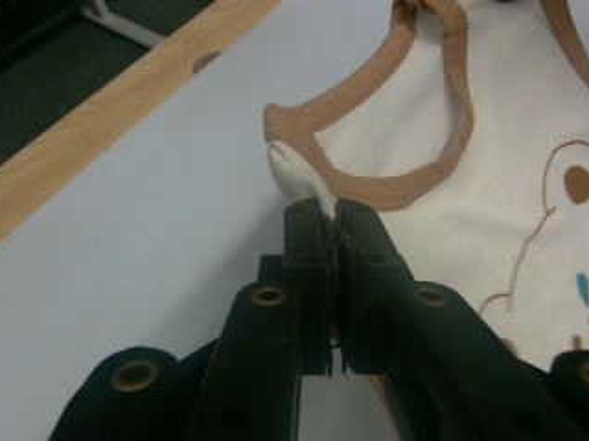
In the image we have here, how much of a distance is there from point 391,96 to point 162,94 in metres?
0.31

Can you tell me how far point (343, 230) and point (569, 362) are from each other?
0.169 feet

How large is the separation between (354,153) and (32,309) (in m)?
0.24

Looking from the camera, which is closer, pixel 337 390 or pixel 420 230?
pixel 420 230

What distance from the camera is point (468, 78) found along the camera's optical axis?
173 millimetres

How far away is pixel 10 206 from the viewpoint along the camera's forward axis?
0.34m

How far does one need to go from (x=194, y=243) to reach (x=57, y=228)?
109mm

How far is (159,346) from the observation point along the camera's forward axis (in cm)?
24.1

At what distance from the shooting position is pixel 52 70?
1485 mm

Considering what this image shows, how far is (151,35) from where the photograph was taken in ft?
5.00

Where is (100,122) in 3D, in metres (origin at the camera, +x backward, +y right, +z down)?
(-0.391, -0.192, -0.097)

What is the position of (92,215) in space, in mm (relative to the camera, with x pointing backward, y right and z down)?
(-299, -152, -3)

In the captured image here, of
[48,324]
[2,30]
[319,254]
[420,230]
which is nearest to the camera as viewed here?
[319,254]

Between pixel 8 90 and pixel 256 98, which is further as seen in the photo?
pixel 8 90

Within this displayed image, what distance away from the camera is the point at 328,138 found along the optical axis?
143 mm

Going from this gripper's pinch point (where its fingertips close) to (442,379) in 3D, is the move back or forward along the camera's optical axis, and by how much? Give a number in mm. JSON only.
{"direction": "back", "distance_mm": 58}

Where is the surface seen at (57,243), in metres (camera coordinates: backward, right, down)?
(-0.288, -0.173, 0.017)

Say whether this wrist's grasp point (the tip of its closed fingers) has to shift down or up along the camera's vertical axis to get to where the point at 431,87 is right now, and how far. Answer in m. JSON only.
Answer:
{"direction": "up", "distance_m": 0.063}

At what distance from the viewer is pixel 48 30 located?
1.63m

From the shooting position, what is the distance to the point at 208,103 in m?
0.36

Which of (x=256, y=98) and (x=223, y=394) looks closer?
(x=223, y=394)

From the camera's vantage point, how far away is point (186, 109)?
0.36 metres

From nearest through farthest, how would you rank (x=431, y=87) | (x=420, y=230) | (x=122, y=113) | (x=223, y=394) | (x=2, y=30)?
(x=223, y=394) → (x=420, y=230) → (x=431, y=87) → (x=122, y=113) → (x=2, y=30)

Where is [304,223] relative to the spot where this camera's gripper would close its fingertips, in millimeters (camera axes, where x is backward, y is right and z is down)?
(16, -6, -7)

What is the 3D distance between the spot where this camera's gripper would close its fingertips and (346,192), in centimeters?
2.9

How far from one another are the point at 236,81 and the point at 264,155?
0.10 metres
